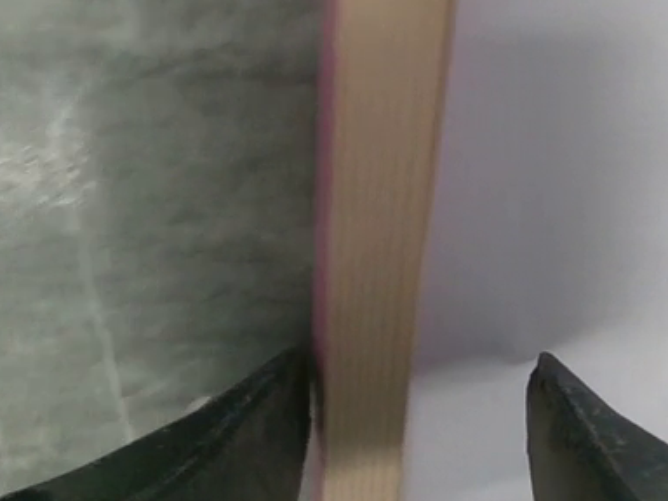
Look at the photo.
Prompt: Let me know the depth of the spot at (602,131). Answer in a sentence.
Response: The spot at (602,131) sits 13.2 cm from the camera.

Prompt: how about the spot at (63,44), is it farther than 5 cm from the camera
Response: Yes

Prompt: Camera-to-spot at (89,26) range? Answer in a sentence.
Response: The camera depth at the spot at (89,26) is 11.8 cm.

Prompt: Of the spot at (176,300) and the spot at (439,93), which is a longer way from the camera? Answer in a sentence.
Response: Of the spot at (176,300) and the spot at (439,93), the one with the larger depth is the spot at (176,300).

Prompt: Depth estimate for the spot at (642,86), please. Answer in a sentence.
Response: The z-distance from the camera to the spot at (642,86) is 12.9 cm.

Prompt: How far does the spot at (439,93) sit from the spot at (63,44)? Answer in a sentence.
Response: The 3D distance between the spot at (63,44) and the spot at (439,93) comes to 5.6 cm.

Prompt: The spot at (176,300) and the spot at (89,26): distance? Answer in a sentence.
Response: The vector from the spot at (176,300) to the spot at (89,26) has a length of 4.9 cm.

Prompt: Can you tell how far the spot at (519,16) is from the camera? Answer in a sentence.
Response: Measured from the camera, the spot at (519,16) is 12.0 cm away.

